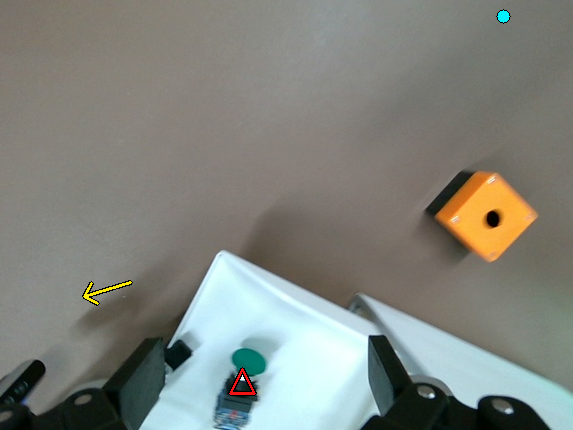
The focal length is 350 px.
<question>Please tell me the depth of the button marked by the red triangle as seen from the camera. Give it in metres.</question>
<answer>0.353 metres</answer>
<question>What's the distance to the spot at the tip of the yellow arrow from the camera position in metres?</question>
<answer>0.430 metres</answer>
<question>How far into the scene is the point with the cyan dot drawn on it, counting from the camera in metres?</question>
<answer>0.400 metres</answer>
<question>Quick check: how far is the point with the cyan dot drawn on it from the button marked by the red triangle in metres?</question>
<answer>0.502 metres</answer>
